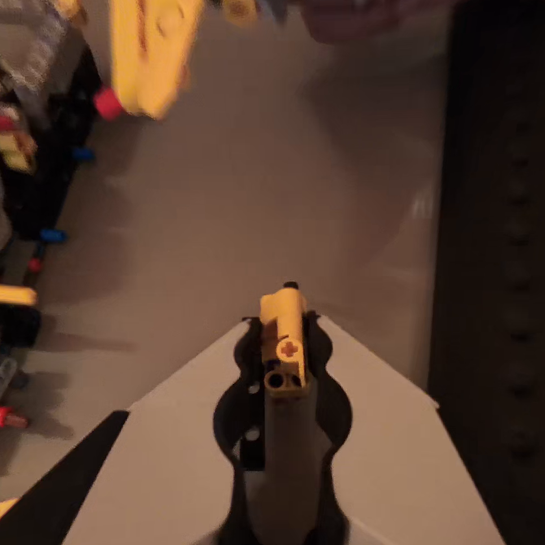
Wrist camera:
### Depth of the grey table at pixel column 246, row 185 from the viewer?
a: 0.496 m
b: 0.230 m
b: 0.230 m

### closer one? the point at column 20, row 113 / the point at column 457, row 448
a: the point at column 20, row 113
b: the point at column 457, row 448
b: the point at column 457, row 448

### which is nearer, the point at column 65, row 334 or the point at column 120, row 240
a: the point at column 65, row 334
b: the point at column 120, row 240
a: the point at column 65, row 334

### the camera and the point at column 476, row 274 more than 0.08 m apart?
a: No
b: Yes
b: Yes

### How far is the grey table at pixel column 246, row 185 located from the point at column 65, row 334?
a: 0.106 m
b: 0.209 m
a: 0.106 m

### I'm wondering how far the point at column 20, row 113 is from the point at column 457, row 448.
a: 0.386 m
b: 0.778 m
c: 0.191 m
d: 0.095 m
c: 0.191 m

